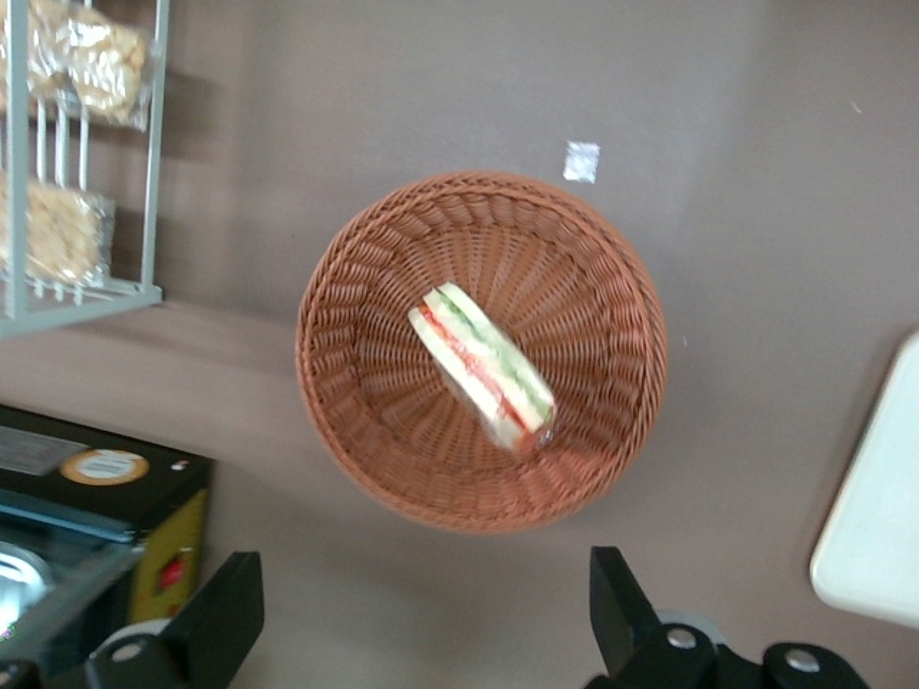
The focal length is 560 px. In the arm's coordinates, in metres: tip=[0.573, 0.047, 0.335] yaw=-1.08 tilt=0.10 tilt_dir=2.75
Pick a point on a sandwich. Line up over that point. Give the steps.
Sandwich: pixel (486, 368)
Where the gripper would land: (471, 344)
Offset right in the picture ~ 0.010 m
Offset up in the picture ~ -0.015 m
Picture right, in the arm's axes = (cos(yaw), sin(yaw)) = (cos(-1.08), sin(-1.08)) = (0.471, -0.882)
Picture up, in the arm's axes = (-sin(yaw), cos(yaw)) = (0.882, 0.471)
Move = offset right * picture right + offset up * picture up = 0.010 * (0.471, -0.882) + (-0.015) * (0.882, 0.471) = (-0.009, -0.016) m
Target = tip + move = (0.573, 0.047) + (-0.009, -0.016) = (0.564, 0.031) m
Length of the move = sqrt((-0.009)**2 + (-0.016)**2) = 0.018 m
Lined up to begin with (within 0.02 m)? 0.018 < 0.02, so yes
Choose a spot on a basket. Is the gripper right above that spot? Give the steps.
Basket: pixel (352, 429)
Where the gripper would land: (471, 344)
Offset right in the picture ~ -0.107 m
Offset up in the picture ~ -0.086 m
Picture right, in the arm's axes = (cos(yaw), sin(yaw)) = (cos(-1.08), sin(-1.08)) = (0.471, -0.882)
Picture up, in the arm's axes = (-sin(yaw), cos(yaw)) = (0.882, 0.471)
Move = offset right * picture right + offset up * picture up = -0.107 * (0.471, -0.882) + (-0.086) * (0.882, 0.471) = (-0.126, 0.054) m
Target = tip + move = (0.573, 0.047) + (-0.126, 0.054) = (0.447, 0.101) m
Length of the move = sqrt((-0.126)**2 + 0.054**2) = 0.137 m
Lined up (within 0.02 m)? 0.137 >= 0.02, so no
